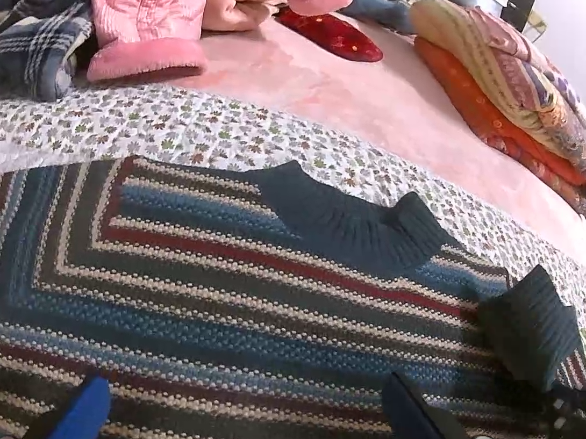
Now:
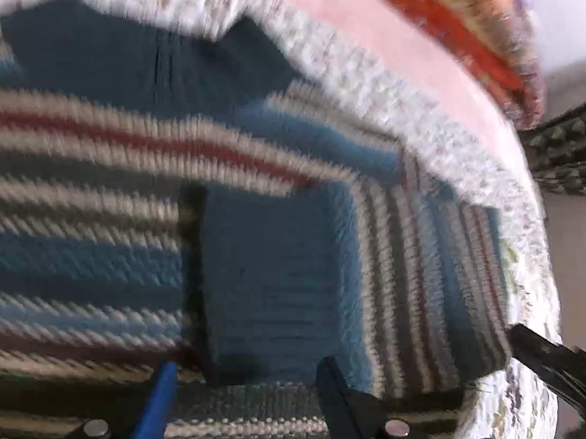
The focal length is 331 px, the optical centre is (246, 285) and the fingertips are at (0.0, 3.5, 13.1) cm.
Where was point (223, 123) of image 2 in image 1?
[413, 276]
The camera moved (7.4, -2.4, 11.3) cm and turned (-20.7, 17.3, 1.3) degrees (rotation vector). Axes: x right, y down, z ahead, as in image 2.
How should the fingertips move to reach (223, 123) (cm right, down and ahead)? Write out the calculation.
Same point in image 1: (413, 276)
Lens distortion: too large to triangulate
Depth ≈ 15.5 cm
Right of the camera ≈ -1.2 cm
Down from the camera ≈ -8.4 cm
From the fingertips = (right, down, depth) - fingertips = (-1.2, -8.4, 15.5) - (0.0, 3.5, 13.1) = (-1.2, -11.9, 2.4) cm
Between the fingers? no
